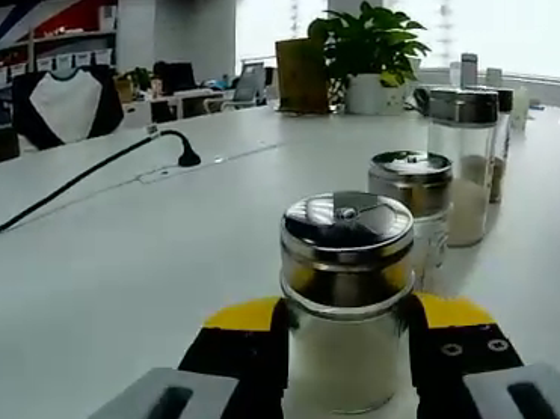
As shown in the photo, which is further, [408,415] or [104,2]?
[104,2]

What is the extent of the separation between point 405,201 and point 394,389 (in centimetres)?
8.7

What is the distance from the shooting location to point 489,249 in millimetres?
208

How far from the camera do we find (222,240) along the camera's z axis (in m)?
0.271

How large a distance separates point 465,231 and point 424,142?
39.0cm

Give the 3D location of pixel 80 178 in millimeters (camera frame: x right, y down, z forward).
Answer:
(-273, -28, 366)

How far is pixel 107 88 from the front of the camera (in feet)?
3.450

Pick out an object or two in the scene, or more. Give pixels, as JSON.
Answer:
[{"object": "short glass seasoning bottle", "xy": [344, 308]}]

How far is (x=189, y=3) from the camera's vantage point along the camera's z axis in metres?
4.617

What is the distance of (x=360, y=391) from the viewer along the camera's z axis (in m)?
0.105

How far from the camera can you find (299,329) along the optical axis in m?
0.101

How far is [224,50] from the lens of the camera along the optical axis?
4200mm

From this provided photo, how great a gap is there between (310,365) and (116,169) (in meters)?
0.501

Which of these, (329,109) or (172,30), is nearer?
(329,109)

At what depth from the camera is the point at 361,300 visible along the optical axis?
86 millimetres

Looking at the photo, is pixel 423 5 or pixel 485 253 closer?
pixel 485 253

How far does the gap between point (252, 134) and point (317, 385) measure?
634 mm

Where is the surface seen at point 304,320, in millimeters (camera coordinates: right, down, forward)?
(6, 35, 97)
